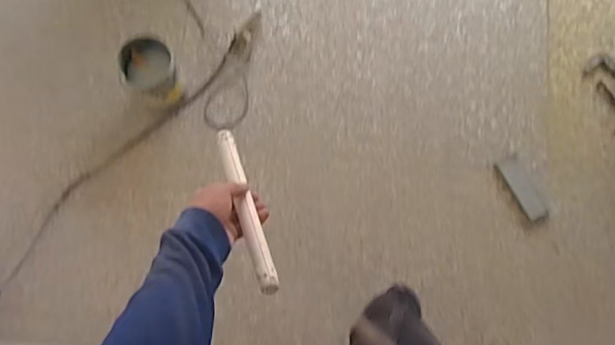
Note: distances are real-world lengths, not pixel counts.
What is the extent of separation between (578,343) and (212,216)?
138.0cm

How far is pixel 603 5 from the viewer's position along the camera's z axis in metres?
1.766

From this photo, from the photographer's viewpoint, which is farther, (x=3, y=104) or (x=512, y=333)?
(x=3, y=104)

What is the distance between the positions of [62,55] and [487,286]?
1.595 m

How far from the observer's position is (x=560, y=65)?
67.17 inches

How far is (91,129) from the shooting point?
173.2 centimetres

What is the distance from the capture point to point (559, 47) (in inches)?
67.94

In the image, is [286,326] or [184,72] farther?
[184,72]

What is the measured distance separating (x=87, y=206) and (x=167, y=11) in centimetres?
72.4

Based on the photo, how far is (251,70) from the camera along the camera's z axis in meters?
1.724

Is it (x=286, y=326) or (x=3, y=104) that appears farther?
(x=3, y=104)

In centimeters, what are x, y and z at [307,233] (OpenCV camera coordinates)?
(0.1, 19.3, 162.2)

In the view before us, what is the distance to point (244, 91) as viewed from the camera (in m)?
1.708

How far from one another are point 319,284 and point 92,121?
93.2 centimetres

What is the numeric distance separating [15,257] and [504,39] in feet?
5.668

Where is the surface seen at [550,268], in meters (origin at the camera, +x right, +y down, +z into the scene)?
(0.736, 0.293, 1.564)

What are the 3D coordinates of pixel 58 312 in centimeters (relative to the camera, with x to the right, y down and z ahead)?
(-74.9, 42.3, 155.3)

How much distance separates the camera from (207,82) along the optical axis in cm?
172.5

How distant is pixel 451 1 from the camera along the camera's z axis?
5.802ft

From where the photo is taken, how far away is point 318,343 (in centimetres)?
155.3

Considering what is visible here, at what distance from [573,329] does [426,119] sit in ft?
2.533
